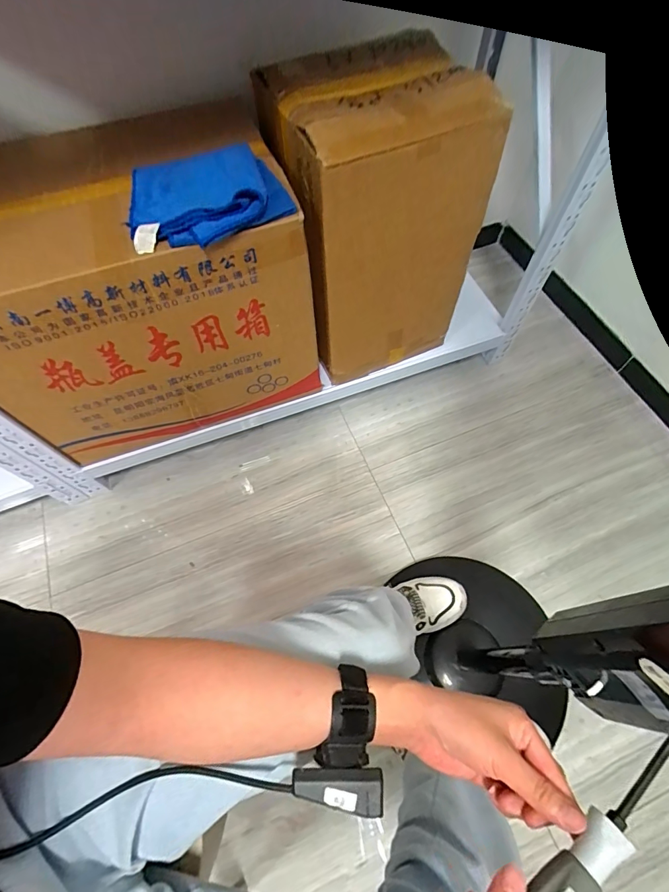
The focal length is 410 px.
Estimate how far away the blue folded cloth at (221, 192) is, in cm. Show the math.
Edge pixels: (126, 224), (283, 185)
Physical size ≈ 22.7 cm
Size in pixels = √((283 - 126)² + (224 - 185)²) = 162 px
Depth = focal length · physical size / size in pixels = 410 · 22.7 / 162 = 57.5 cm
